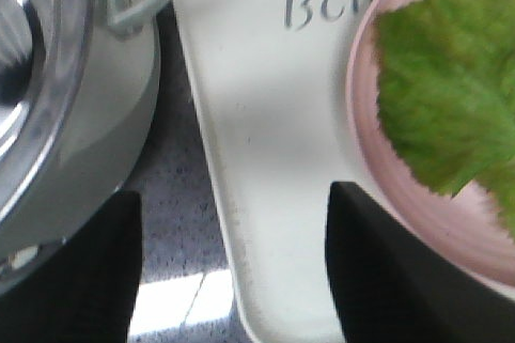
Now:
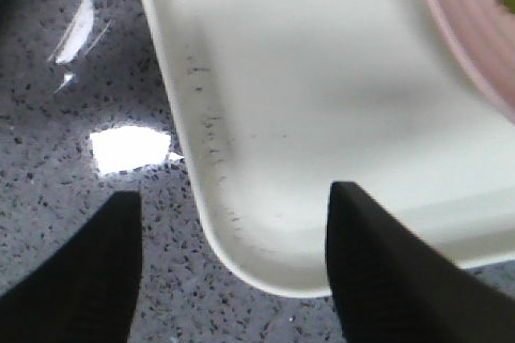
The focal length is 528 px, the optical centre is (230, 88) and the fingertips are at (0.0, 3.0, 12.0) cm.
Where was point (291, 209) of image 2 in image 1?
[295, 305]
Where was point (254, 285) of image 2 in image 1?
out of view
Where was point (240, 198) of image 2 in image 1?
[263, 296]
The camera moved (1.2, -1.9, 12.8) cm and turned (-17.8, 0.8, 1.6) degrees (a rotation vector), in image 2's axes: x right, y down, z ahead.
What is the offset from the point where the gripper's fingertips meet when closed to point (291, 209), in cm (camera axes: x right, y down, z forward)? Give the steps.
Same point in image 1: (295, 305)
Lens distortion: small
Corrected for the turn = (295, 305) rotated by (17.8, -0.8, -1.6) degrees = (286, 128)
Disparity in y = 128 - 209 = -81 px
Pixels from centre = 128 - 88 = 40 px
Depth = (focal length × move down - pixels from centre × move ahead) / disparity = (528 × (-1.9) - 40 × 12.8) / (-81) = (-1003.2 - 512) / (-81) = -1515.2 / (-81) = 18.7 cm
Right of the camera = (x - centre x) × depth / focal length = (291 - 230) × 18.7 / 528 = 2.2 cm
Down from the camera = (y - centre y) × depth / focal length = (209 - 88) × 18.7 / 528 = 4.3 cm
Offset = (right, down, depth) - fingertips = (2.2, 4.3, 18.7) - (0.0, 3.0, 12.0) = (2.2, 1.3, 6.7) cm
Between the fingers? no
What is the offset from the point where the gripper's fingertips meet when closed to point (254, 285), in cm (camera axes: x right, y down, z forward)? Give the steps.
Same point in image 1: out of view, so can't triangulate
Depth by eye ≈ 18.1 cm
Right of the camera = (x - centre x) × depth / focal length = (254 - 230) × 18.1 / 528 = 0.8 cm
Down from the camera = (y - centre y) × depth / focal length = (285 - 88) × 18.1 / 528 = 6.8 cm
Offset = (right, down, depth) - fingertips = (0.8, 6.8, 18.1) - (0.0, 3.0, 12.0) = (0.8, 3.8, 6.1) cm
Between the fingers? no
